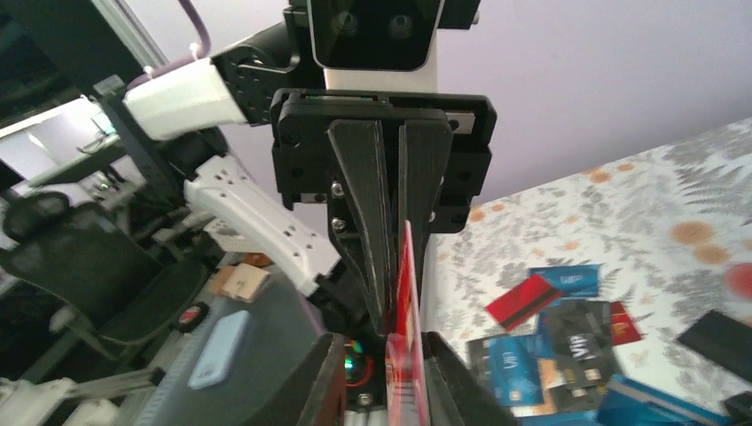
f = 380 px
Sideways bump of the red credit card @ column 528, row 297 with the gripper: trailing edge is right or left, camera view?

left

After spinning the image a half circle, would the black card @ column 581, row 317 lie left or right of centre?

left

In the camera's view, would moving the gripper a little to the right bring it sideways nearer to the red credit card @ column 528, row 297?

yes

